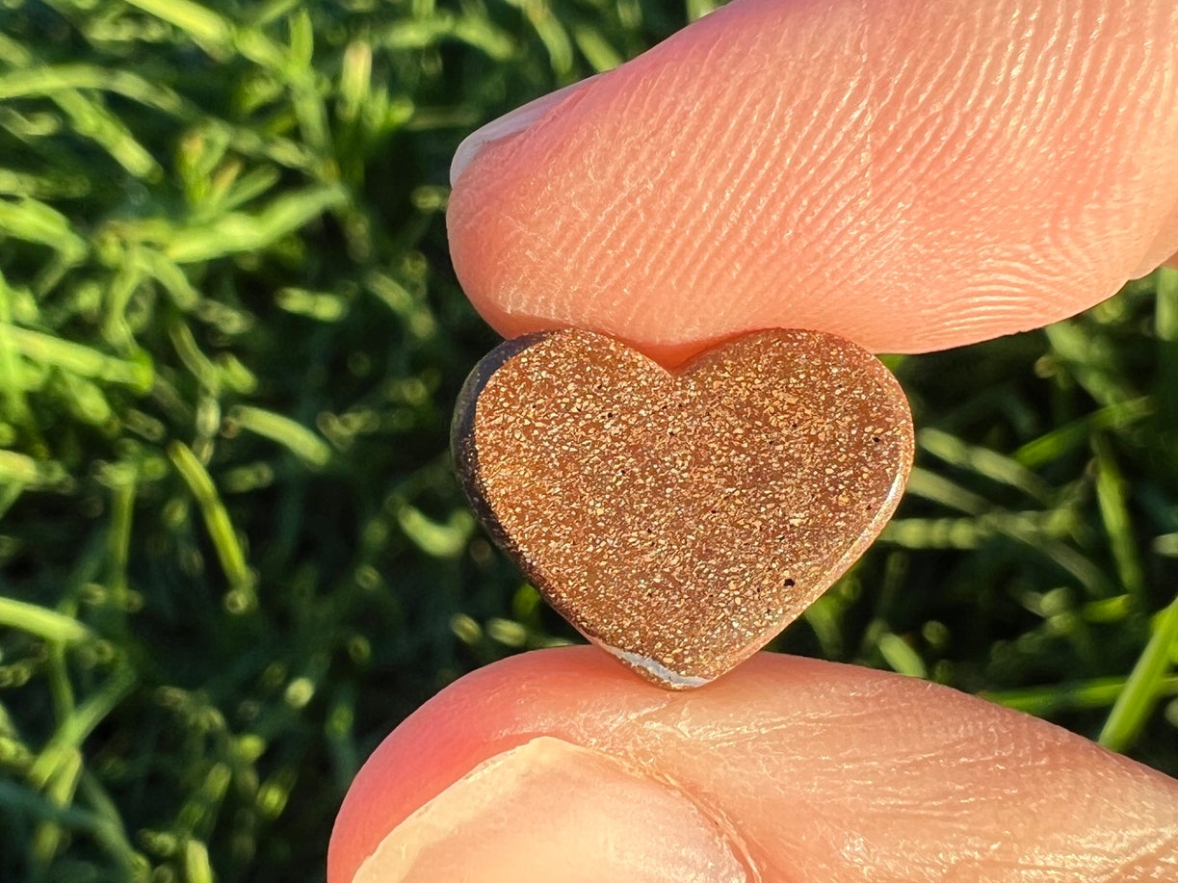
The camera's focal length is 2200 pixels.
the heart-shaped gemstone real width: 0.6 in
